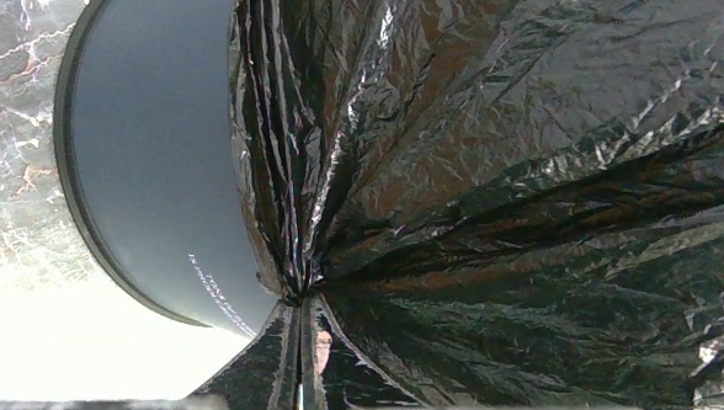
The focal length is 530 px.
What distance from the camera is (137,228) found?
224 mm

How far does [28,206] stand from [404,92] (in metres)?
0.206

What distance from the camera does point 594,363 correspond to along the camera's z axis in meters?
0.105

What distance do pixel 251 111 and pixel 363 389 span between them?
0.071m

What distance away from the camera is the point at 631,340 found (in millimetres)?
103

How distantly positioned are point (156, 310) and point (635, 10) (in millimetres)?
251

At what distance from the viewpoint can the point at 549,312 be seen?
108 mm

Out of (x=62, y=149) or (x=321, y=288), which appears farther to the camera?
(x=62, y=149)

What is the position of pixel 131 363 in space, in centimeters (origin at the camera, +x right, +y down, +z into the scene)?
(-12.9, 8.9, 28.1)

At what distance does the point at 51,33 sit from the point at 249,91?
0.176 metres

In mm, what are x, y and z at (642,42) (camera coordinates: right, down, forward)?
(50, -29, 102)

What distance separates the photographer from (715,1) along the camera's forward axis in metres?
0.100

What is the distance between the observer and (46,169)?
0.241 meters

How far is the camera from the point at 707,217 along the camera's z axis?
0.328 feet

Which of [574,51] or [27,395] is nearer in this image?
[574,51]

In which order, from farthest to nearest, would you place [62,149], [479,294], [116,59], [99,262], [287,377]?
[99,262] > [62,149] > [116,59] > [479,294] > [287,377]

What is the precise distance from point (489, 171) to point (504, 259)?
0.018 m

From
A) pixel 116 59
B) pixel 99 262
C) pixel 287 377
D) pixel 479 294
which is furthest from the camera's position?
pixel 99 262

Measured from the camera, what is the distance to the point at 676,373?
0.331ft

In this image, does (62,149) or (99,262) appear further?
(99,262)

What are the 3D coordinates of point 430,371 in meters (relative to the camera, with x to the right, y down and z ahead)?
(0.014, 0.036, 0.115)

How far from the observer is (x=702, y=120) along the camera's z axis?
0.098 metres

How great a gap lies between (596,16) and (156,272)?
201 mm
